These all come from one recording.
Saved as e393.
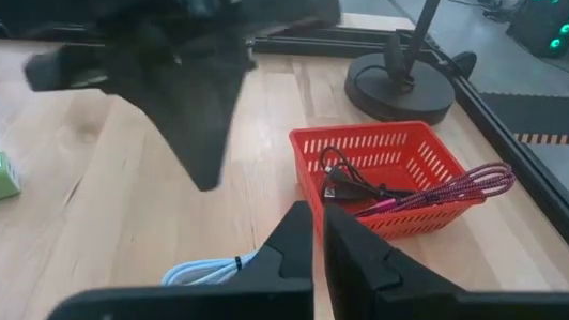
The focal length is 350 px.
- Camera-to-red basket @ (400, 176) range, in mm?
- Roughly 381 millimetres from the viewpoint.
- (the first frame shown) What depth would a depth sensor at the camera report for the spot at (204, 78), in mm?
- Somewhere near 189 millimetres.
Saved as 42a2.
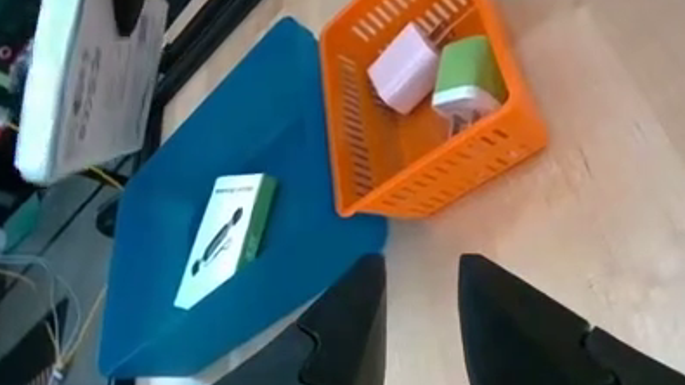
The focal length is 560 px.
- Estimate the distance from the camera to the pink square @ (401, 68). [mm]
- Roughly 347 millimetres.
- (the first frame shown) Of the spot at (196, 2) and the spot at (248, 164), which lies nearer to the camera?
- Should be the spot at (196, 2).
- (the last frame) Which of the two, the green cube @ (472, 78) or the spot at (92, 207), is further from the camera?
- It's the spot at (92, 207).
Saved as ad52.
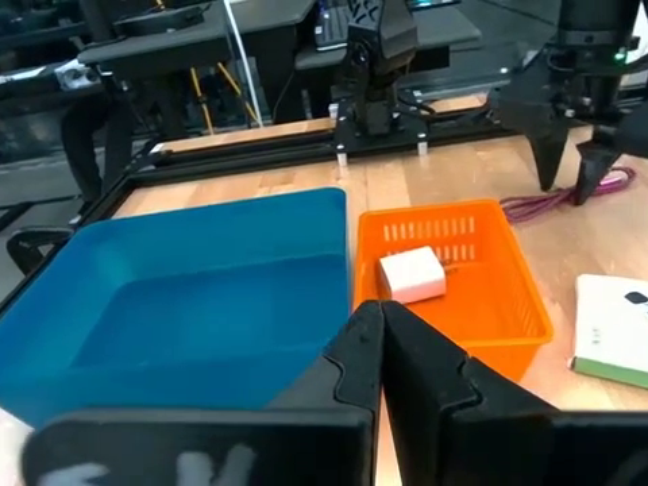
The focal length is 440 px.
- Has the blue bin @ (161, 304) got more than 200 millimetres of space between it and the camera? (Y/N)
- Y.
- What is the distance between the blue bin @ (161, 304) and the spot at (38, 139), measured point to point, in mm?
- Straight line: 3458 millimetres.
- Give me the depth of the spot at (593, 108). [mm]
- Looks like 365 millimetres.
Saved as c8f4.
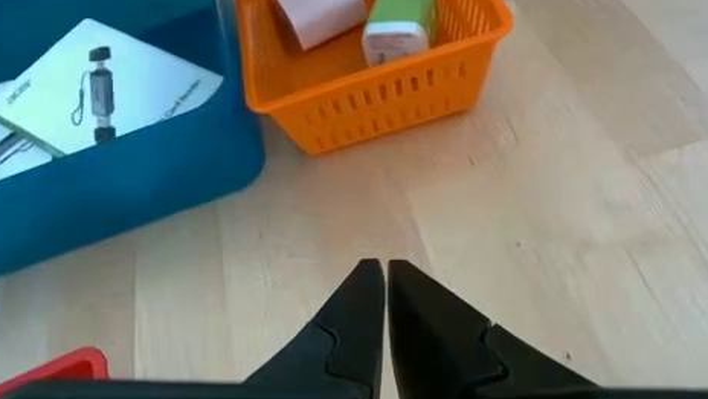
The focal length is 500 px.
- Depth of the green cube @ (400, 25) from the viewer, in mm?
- Estimated at 244 millimetres.
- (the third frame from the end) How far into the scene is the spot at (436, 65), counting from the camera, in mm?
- 339 millimetres or so.
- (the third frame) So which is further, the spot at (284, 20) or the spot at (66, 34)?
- The farther one is the spot at (66, 34).
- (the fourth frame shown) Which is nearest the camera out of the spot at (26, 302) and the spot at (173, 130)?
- That's the spot at (173, 130).
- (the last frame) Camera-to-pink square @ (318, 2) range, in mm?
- Looks like 277 millimetres.
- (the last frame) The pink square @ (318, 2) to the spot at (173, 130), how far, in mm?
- Estimated: 123 millimetres.
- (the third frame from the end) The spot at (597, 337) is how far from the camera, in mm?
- I'd say 71 millimetres.
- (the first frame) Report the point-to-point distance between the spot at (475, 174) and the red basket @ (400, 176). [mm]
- Roughly 86 millimetres in a straight line.
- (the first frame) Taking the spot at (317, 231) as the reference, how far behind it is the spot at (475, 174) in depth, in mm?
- My estimate is 224 millimetres.
